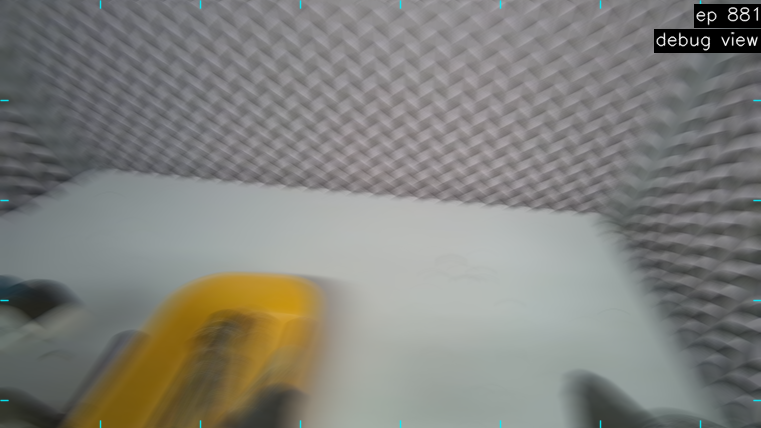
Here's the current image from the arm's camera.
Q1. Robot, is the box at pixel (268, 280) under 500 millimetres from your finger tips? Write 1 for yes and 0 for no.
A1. 1

